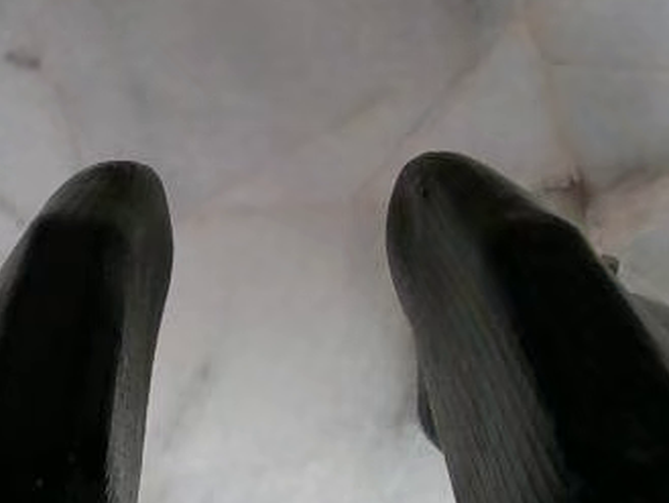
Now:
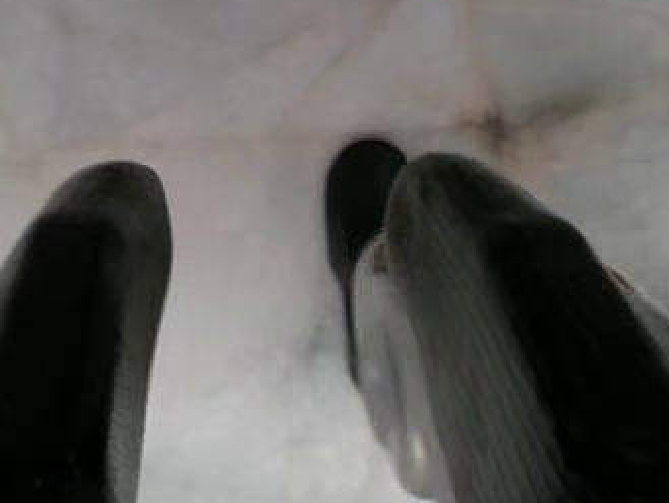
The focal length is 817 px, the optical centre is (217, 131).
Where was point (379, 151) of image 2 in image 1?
hidden
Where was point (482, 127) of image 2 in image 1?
[566, 191]
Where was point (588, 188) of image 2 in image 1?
out of view
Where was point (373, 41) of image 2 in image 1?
[451, 109]
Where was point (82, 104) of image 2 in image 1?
[163, 176]
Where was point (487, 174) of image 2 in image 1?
on the gripper
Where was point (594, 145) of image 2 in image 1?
out of view
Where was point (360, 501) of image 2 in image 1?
out of view
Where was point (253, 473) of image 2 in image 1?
out of view
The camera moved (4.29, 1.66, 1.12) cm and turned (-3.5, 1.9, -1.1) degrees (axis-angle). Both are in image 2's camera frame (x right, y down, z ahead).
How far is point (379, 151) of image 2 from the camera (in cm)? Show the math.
Same point in image 1: hidden, so can't triangulate
Depth ≈ 62.9 cm
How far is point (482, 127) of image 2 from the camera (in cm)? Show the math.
Same point in image 1: (566, 191)
Lens distortion: small
With the camera's turn undone = (566, 191) rotated by (3.5, -1.9, 1.1) degrees = (533, 147)
Disparity in x = 533 − 482 = 51 px
Pixels from centre = 533 − 217 = 316 px
Depth = (focal length × move right − pixels from centre × move ahead) ÷ disparity = (817 × 4.29 − 316 × 1.12) ÷ 51 = (3504.93 − 353.92) ÷ 51 = 3151.01 ÷ 51 = 61.8 cm
